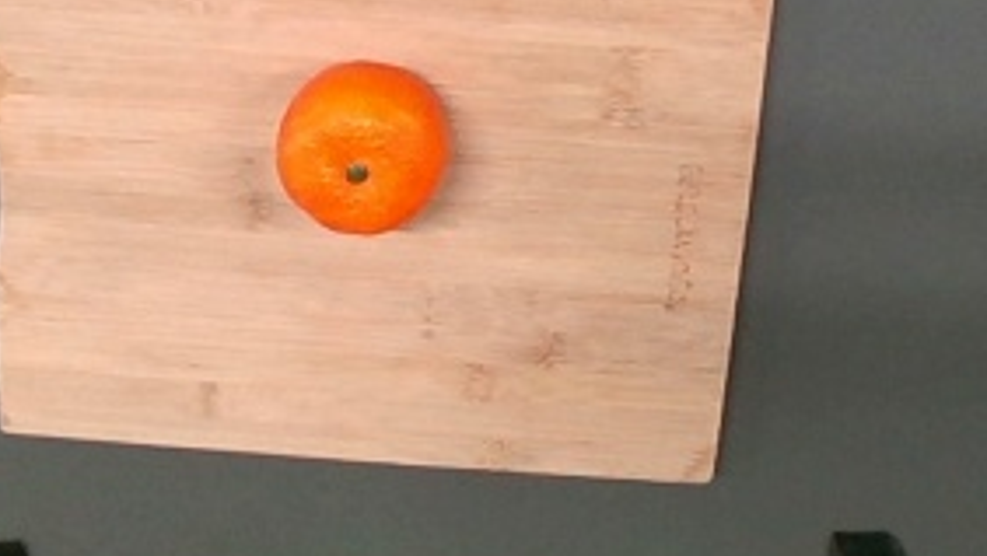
- Could you tell me whether the orange would fit into a gap 3 cm wide? Answer yes or no.
- No.
